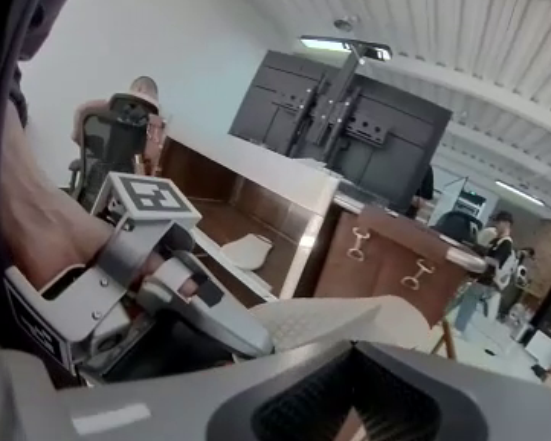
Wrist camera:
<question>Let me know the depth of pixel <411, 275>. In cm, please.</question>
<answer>34 cm</answer>
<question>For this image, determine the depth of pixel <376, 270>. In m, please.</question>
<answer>0.38 m</answer>
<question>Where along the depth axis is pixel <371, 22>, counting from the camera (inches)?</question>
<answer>77 in</answer>
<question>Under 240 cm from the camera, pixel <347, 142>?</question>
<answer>yes</answer>
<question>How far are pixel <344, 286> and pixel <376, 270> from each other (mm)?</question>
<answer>76 mm</answer>
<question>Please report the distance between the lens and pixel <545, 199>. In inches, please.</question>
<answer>99 in</answer>
